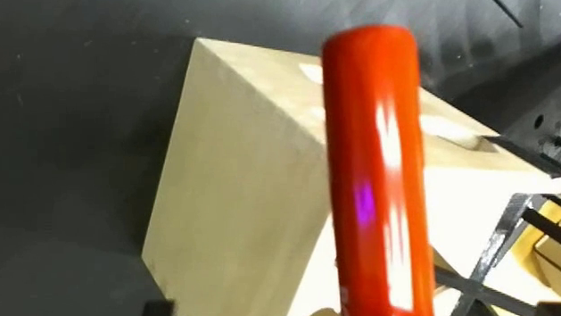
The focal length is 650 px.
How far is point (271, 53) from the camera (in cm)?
35.9
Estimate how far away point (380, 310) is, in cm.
12.9
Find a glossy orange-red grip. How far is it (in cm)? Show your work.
Location: (371, 87)
Edge pixels: (337, 253), (429, 246)
Span in the image = sqrt((429 - 337)**2 + (253 - 246)**2) = 92 px
Physical span ~ 1.8 cm
Depth = focal length * physical span / span in the image = 650 * 1.8 / 92 = 12.7 cm
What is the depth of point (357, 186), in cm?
12.7
